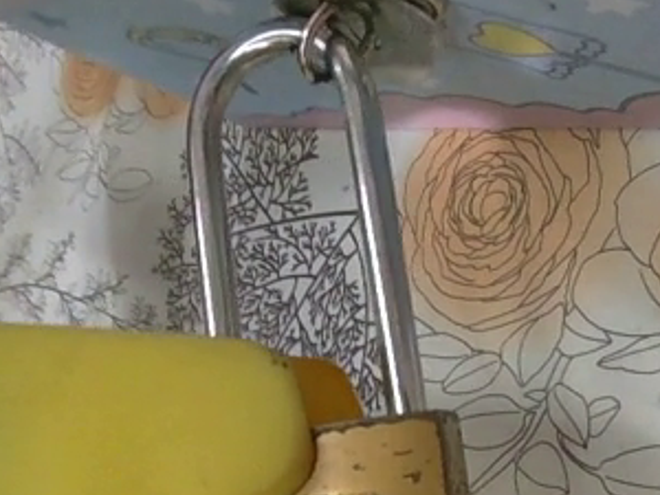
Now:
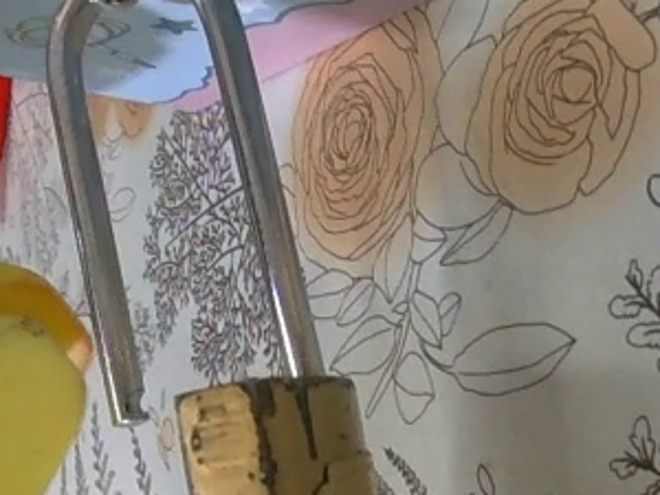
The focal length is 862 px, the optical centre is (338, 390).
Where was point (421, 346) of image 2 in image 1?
[558, 439]
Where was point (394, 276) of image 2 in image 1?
[532, 361]
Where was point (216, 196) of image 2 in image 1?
[281, 215]
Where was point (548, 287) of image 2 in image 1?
out of view
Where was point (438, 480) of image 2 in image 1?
out of view
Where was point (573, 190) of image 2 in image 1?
out of view
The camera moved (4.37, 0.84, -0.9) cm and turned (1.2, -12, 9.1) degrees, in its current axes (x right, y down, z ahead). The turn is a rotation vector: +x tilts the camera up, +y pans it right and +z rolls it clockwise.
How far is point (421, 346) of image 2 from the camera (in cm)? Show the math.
Same point in image 1: (558, 439)
Lens distortion: small
Without the rotation = (558, 439) rotated by (-1.2, 12, -9.1) degrees = (771, 408)
Parallax in x = 771 - 421 = 350 px
Pixels from centre = 771 - 338 = 433 px
Depth = (focal length * move right - pixels from centre * move ahead) / parallax = (862 * 4.37 - 433 * (-0.9)) / 350 = (3766.94 - (-389.7)) / 350 = 4156.64 / 350 = 11.9 cm
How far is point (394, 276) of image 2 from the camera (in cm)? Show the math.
Same point in image 1: (532, 361)
Lens distortion: small
Without the rotation = (532, 361) rotated by (-1.2, 12, -9.1) degrees = (727, 330)
Parallax in x = 727 - 394 = 333 px
Pixels from centre = 727 - 338 = 389 px
Depth = (focal length * move right - pixels from centre * move ahead) / parallax = (862 * 4.37 - 389 * (-0.9)) / 333 = (3766.94 - (-350.1)) / 333 = 4117.04 / 333 = 12.4 cm
